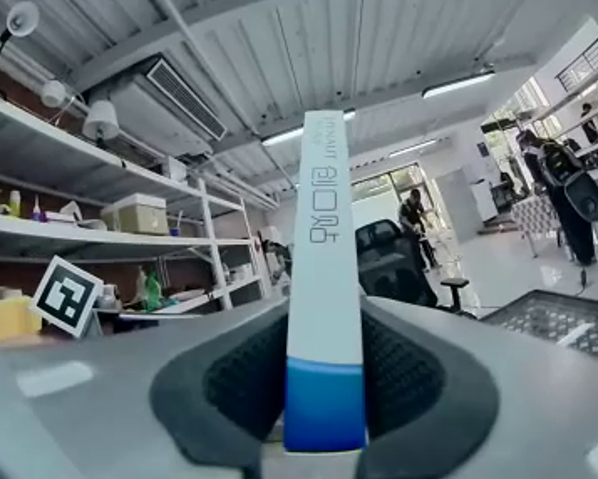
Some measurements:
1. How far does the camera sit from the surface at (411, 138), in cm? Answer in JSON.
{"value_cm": 442.1}
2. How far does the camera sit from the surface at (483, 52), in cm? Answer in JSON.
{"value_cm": 229.8}
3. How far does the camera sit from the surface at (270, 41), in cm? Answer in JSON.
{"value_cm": 170.3}
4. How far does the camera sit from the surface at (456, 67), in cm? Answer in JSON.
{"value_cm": 262.5}
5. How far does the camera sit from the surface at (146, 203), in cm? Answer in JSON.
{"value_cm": 133.5}
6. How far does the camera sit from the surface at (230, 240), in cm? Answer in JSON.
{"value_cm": 253.3}
